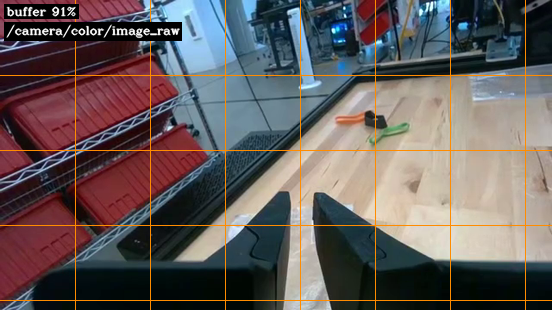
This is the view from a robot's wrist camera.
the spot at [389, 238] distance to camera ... 7 centimetres
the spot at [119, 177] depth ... 112 centimetres
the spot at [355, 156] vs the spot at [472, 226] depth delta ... 17 centimetres
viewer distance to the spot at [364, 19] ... 359 centimetres
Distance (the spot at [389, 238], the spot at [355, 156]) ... 37 centimetres
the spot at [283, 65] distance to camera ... 445 centimetres
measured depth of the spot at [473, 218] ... 27 centimetres
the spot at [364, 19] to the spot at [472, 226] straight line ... 392 centimetres
